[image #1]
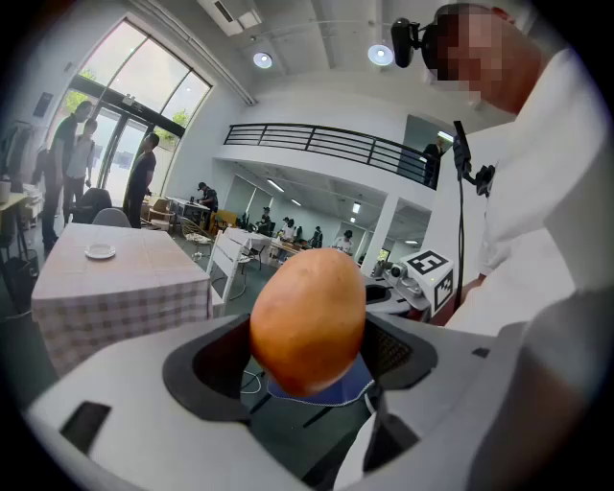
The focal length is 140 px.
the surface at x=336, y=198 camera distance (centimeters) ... 485
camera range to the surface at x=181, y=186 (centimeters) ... 342
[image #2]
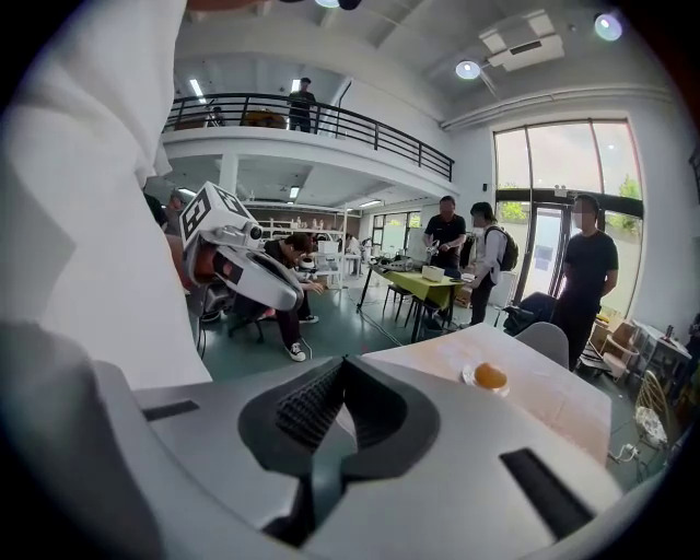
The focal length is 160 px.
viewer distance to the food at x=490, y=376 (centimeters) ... 32
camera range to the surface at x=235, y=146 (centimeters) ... 194
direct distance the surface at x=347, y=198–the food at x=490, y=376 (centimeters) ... 570
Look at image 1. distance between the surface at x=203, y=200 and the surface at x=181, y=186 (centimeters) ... 85
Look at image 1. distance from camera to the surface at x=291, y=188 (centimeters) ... 548
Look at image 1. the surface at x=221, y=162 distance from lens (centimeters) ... 431
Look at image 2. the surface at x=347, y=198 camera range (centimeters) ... 522
